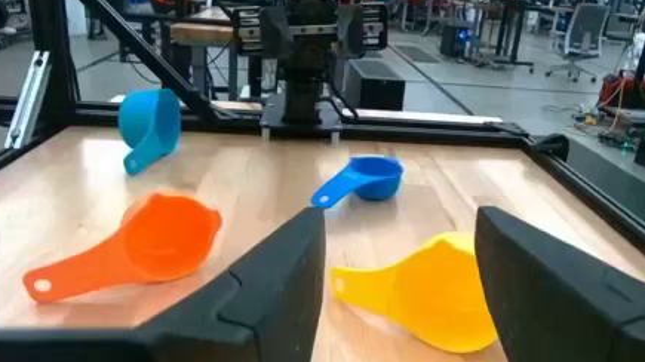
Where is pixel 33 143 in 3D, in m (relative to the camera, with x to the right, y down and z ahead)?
(-0.389, -0.052, 0.676)

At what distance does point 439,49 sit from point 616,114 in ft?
7.408

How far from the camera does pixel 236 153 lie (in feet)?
2.272

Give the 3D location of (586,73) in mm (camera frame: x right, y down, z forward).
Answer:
(2998, -1218, 5185)

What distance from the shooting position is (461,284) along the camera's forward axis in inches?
13.24

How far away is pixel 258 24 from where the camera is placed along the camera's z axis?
1.861 feet

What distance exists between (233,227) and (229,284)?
43.9cm

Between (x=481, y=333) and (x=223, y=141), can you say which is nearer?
(x=481, y=333)

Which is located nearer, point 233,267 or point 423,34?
point 233,267

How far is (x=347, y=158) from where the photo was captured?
700 millimetres

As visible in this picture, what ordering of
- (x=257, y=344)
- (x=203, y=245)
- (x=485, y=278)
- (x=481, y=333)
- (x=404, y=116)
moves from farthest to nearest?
(x=404, y=116) > (x=203, y=245) > (x=481, y=333) > (x=485, y=278) > (x=257, y=344)

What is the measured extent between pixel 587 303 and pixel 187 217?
37.6cm

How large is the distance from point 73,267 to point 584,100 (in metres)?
5.197

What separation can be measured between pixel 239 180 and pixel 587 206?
441 millimetres

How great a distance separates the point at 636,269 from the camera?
1.529 ft

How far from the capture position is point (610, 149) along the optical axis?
374.9cm

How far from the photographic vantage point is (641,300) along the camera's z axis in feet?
0.210

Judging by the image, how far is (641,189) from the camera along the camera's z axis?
304.1 centimetres

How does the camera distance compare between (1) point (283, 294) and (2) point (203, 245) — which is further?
(2) point (203, 245)

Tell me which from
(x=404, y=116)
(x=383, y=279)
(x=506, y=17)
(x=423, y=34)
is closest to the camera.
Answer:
(x=383, y=279)

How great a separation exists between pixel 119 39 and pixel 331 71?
0.312 m

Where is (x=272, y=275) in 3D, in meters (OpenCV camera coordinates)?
(-0.007, 0.014, 0.074)

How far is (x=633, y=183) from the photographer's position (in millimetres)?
3115
